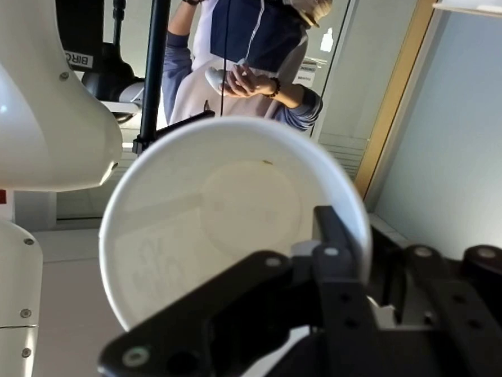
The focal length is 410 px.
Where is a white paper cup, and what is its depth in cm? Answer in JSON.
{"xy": [220, 191], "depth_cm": 19.6}
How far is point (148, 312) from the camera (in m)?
0.169
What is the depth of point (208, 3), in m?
1.264
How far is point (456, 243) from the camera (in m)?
3.380
